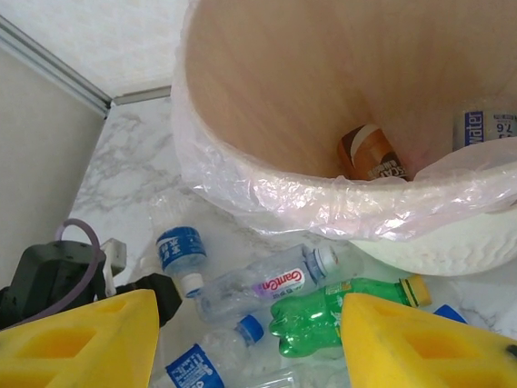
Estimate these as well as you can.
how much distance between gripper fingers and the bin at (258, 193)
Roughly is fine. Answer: Approx. 8 cm
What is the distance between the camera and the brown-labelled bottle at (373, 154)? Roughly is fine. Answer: Approx. 40 cm
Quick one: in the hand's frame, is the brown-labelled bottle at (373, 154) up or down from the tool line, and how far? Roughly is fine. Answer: Down 7 cm
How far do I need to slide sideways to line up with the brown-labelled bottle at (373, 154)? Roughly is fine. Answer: Right 14 cm
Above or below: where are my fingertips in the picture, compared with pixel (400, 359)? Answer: Above
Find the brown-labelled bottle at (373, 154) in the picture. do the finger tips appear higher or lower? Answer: Lower
